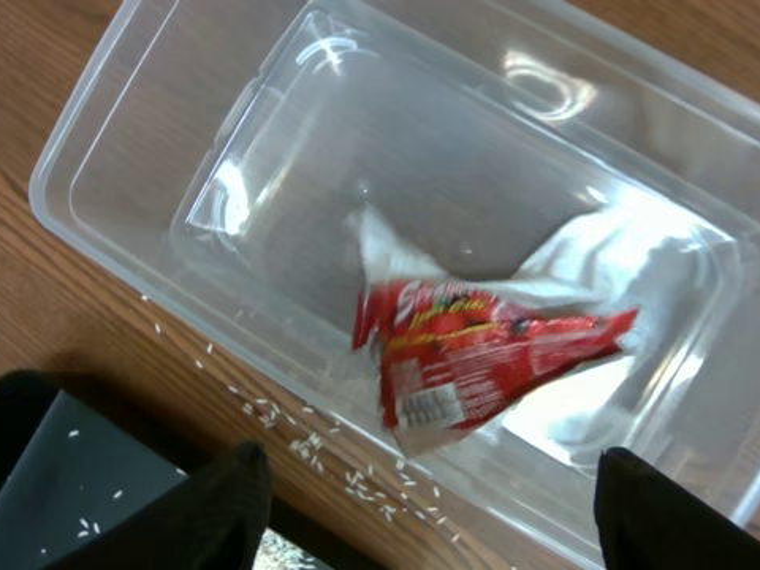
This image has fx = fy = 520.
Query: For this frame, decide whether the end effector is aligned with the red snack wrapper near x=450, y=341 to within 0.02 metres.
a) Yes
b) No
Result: b)
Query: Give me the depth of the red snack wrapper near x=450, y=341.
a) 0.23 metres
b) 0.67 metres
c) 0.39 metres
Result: a)
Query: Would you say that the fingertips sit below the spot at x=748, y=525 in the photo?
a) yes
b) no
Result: b)
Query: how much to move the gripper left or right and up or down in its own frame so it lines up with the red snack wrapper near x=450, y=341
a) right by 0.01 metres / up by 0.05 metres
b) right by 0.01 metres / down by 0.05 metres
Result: b)
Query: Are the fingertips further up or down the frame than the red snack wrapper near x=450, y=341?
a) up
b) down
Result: b)
